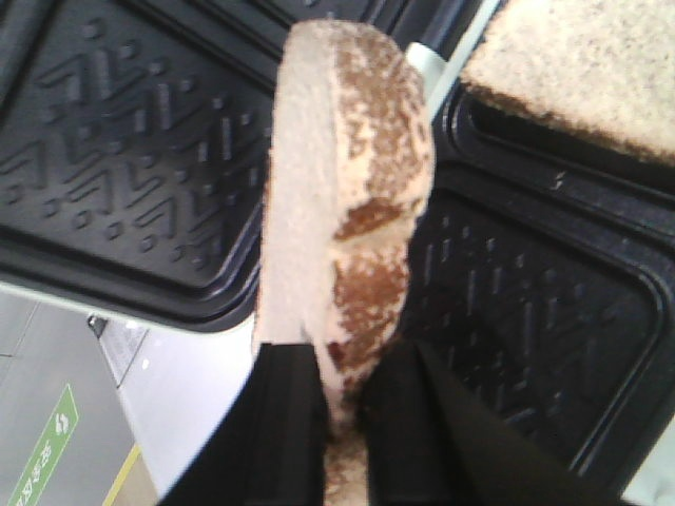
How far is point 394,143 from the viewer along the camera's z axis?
96mm

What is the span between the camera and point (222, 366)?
1.255ft

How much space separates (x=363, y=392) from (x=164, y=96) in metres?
0.14

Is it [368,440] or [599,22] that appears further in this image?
[599,22]

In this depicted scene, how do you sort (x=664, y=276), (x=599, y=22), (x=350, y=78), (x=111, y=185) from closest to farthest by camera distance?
(x=350, y=78) < (x=664, y=276) < (x=599, y=22) < (x=111, y=185)

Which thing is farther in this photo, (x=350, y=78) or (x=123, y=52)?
(x=123, y=52)

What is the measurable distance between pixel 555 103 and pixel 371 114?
0.389 feet

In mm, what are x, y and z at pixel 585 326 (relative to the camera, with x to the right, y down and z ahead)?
(80, 27, 167)

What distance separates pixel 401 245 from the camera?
0.337ft

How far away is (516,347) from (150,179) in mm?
153

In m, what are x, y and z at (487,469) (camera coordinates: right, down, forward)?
(0.022, 0.033, 0.077)

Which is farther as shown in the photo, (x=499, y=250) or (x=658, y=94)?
(x=499, y=250)

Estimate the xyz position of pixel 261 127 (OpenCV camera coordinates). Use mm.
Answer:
(-31, -48, 219)

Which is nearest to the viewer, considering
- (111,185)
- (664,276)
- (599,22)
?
(664,276)

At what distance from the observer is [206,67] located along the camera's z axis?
0.663 feet

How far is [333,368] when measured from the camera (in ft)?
0.35

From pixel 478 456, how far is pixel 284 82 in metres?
0.10

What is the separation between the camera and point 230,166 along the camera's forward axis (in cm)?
22.0

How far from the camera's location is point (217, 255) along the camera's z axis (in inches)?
9.21

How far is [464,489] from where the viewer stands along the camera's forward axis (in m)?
0.07

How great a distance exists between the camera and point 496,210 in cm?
20.0

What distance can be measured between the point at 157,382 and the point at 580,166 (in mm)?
377

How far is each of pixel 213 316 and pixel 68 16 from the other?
13.2 centimetres
